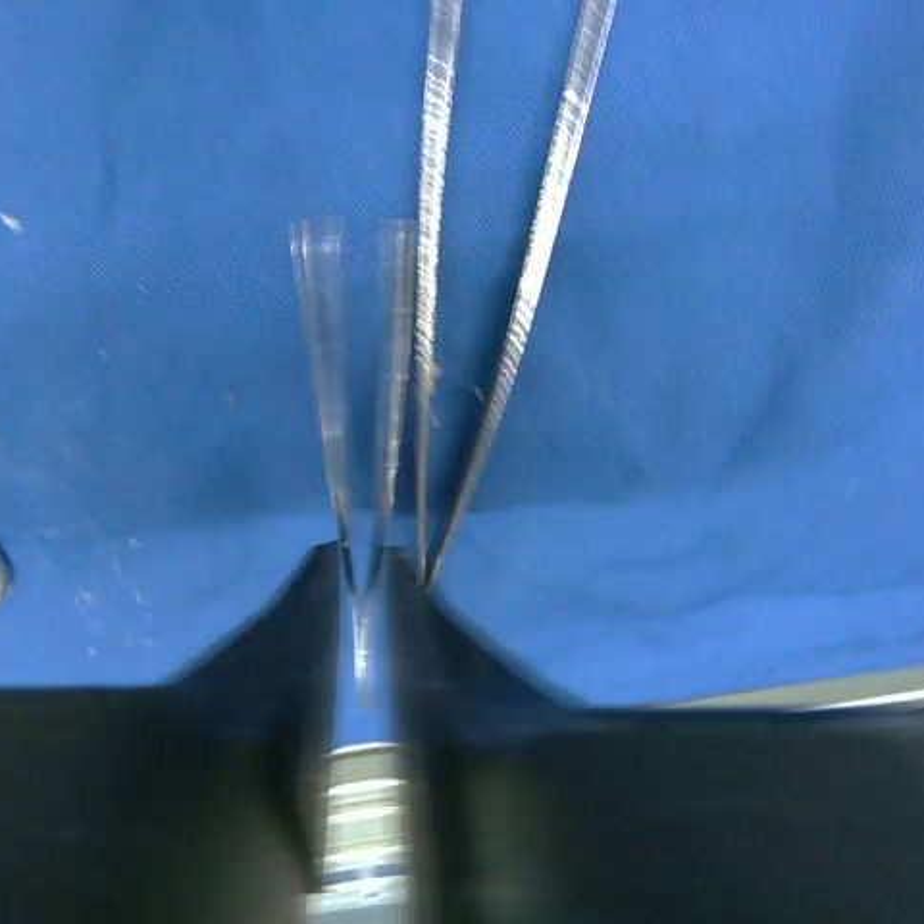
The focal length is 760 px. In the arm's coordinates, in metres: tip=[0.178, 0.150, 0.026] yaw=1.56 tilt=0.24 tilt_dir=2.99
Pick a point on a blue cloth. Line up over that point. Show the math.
Blue cloth: at (16, 299)
Going straight down, the gripper lands at: (359, 541)
Error right in the image ≈ -0.055 m
Error up in the image ≈ 0.054 m
Image right, in the arm's axes = (cos(yaw), sin(yaw)) = (cos(1.56), sin(1.56)) = (0.011, 1.000)
Image up, in the arm's axes = (-sin(yaw), cos(yaw)) = (-1.000, 0.011)
Move = error right × image right + error up × image up = -0.055 × (0.011, 1.000) + 0.054 × (-1.000, 0.011) = (-0.055, -0.054) m
New position = tip + move = (0.178, 0.150) + (-0.055, -0.054) = (0.123, 0.096) m
Distance to move = √((-0.055)² + (-0.054)²) = 0.077 m
Lined up before the move (within 0.02 m)? 0.077 ≥ 0.02, so no
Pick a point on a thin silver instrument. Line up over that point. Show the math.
Thin silver instrument: at (576, 76)
Going straight down, the gripper lands at: (359, 541)
Error right in the image ≈ 0.030 m
Error up in the image ≈ 0.086 m
Image right, in the arm's axes = (cos(yaw), sin(yaw)) = (cos(1.56), sin(1.56)) = (0.011, 1.000)
Image up, in the arm's axes = (-sin(yaw), cos(yaw)) = (-1.000, 0.011)
Move = error right × image right + error up × image up = 0.030 × (0.011, 1.000) + 0.086 × (-1.000, 0.011) = (-0.086, 0.031) m
New position = tip + move = (0.178, 0.150) + (-0.086, 0.031) = (0.092, 0.181) m
Distance to move = √((-0.086)² + 0.031²) = 0.091 m
Lined up before the move (within 0.02 m)? 0.091 ≥ 0.02, so no
